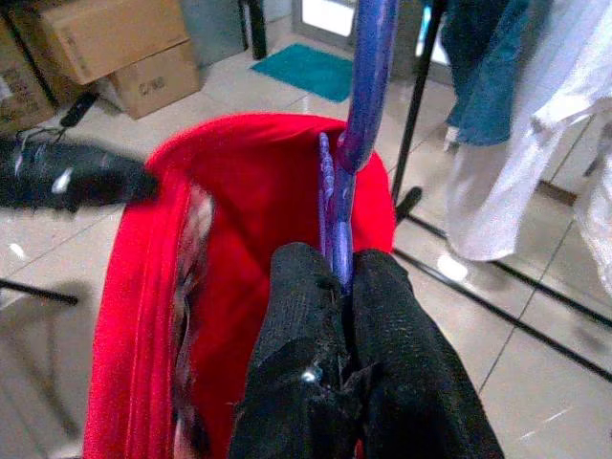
est. distance pixel (497, 242) to pixel (57, 400) (centimeters) ... 98.1
straight-line distance pixel (17, 443) to pixel (363, 120) (centimeters) ... 105.7
deeper object, pixel (291, 276) vs pixel (531, 346) ... pixel (531, 346)
pixel (57, 400) z distance from camera (centimeters) ... 84.8
